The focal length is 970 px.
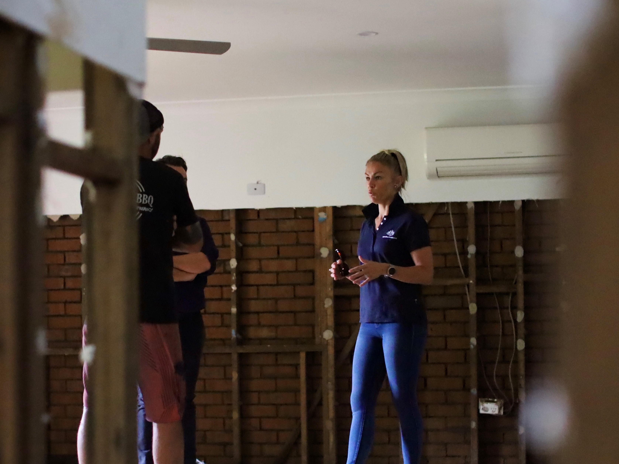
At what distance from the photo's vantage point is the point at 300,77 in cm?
603

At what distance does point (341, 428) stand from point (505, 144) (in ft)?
6.78

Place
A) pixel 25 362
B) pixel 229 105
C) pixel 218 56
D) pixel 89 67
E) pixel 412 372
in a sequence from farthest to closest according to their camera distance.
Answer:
1. pixel 229 105
2. pixel 218 56
3. pixel 412 372
4. pixel 89 67
5. pixel 25 362

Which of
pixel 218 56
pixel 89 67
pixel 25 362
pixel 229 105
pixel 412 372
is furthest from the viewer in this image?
pixel 229 105

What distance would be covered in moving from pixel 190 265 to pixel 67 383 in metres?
2.74

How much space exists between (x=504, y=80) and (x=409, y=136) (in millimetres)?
686

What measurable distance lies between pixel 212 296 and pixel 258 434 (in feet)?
3.10

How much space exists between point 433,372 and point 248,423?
4.04 feet

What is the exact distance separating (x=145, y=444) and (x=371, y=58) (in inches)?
105

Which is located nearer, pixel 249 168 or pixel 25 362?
pixel 25 362

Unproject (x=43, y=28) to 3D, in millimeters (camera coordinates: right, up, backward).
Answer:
(-406, 311, -1470)

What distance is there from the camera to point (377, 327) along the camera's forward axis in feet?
12.9

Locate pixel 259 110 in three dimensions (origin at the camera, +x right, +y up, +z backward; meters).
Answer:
(-0.34, 0.82, -6.51)

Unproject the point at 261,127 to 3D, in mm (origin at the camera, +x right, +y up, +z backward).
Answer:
(-321, 700, -6495)

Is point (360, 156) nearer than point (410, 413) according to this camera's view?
No

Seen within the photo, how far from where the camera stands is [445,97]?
6.41 meters

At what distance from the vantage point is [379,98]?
6439mm

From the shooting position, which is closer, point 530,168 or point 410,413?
point 410,413

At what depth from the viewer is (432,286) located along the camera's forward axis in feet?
20.0

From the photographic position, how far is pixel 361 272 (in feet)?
12.9

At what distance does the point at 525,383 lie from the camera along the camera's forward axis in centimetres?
597

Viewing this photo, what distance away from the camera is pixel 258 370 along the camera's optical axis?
6.21 metres

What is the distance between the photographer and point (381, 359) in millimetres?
3938
